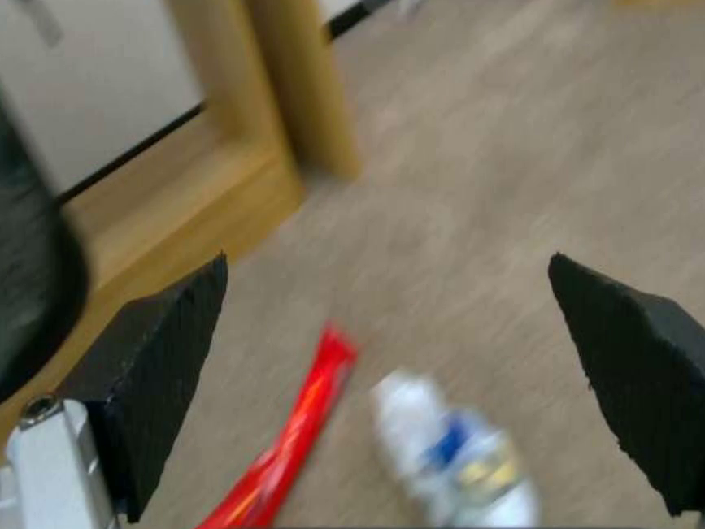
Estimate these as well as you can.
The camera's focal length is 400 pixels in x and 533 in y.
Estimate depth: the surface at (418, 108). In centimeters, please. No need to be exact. The surface at (418, 108) sits about 83 centimeters away.
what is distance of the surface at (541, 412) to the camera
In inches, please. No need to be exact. Approximately 15 inches.
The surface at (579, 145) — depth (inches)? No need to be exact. Around 23 inches.
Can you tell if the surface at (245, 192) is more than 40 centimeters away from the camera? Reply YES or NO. YES
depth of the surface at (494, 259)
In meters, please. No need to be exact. 0.51 meters from the camera.
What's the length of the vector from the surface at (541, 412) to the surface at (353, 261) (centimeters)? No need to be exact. It comes to 31 centimeters.
